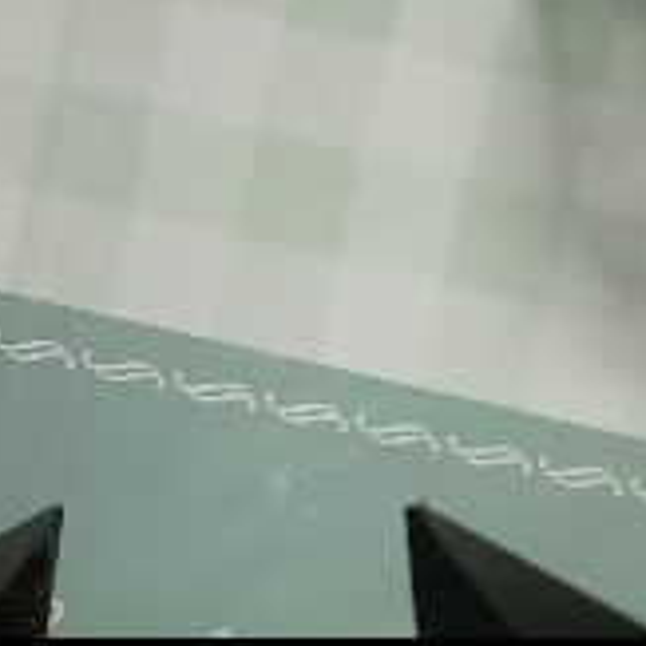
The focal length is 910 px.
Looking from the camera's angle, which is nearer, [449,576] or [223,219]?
[449,576]

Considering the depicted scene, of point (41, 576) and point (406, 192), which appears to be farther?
point (406, 192)

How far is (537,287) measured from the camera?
366mm

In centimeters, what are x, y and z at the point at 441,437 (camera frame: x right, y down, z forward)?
(4.7, 4.5, 36.4)

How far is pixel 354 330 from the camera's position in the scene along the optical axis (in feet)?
1.183

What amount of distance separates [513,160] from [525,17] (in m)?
0.054

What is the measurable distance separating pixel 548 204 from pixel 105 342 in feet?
0.595

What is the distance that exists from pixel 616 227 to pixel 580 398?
0.068 meters

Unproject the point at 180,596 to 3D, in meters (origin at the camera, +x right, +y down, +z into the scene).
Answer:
(-0.056, 0.108, 0.351)

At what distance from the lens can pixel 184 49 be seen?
0.352 m

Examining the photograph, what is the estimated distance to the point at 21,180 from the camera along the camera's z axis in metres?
0.349

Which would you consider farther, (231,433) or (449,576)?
(231,433)

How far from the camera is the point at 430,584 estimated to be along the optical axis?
182 millimetres

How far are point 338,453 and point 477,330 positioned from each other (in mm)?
73

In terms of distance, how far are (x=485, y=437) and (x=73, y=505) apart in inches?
6.49

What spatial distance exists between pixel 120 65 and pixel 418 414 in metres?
0.179

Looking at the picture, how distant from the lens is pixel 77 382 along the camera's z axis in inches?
13.81

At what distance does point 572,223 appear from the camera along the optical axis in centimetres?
36.7

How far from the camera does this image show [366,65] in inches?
14.10

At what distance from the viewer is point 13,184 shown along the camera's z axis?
1.143ft

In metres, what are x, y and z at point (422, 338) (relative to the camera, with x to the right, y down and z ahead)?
(0.039, 0.006, 0.363)
